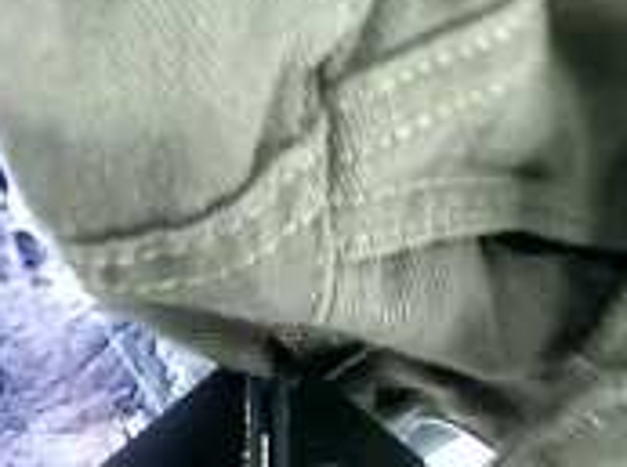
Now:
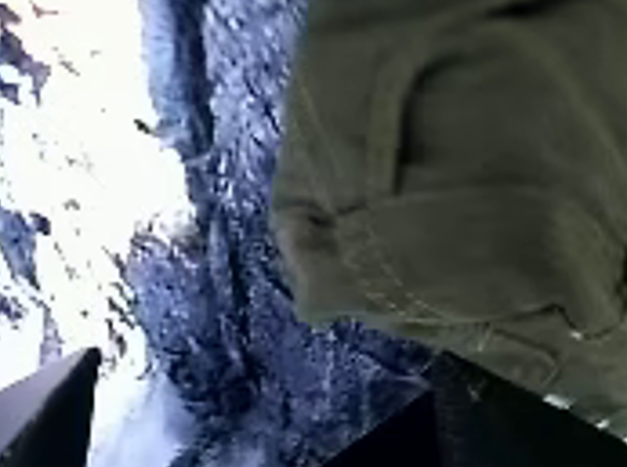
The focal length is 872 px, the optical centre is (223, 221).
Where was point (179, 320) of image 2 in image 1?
out of view
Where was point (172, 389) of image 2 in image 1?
out of view
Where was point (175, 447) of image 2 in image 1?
out of view
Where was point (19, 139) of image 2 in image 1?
out of view
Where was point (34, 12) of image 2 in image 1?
out of view
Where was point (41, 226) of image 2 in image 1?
out of view
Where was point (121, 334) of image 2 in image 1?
out of view
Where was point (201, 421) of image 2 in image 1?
out of view
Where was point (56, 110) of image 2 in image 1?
out of view
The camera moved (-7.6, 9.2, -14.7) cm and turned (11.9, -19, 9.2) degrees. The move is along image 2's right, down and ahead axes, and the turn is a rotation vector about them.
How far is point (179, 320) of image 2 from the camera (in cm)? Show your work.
Same point in image 1: out of view, so can't triangulate
Estimated depth ≈ 33.5 cm
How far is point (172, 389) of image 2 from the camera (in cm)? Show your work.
Same point in image 1: out of view, so can't triangulate
Estimated depth ≈ 34.1 cm
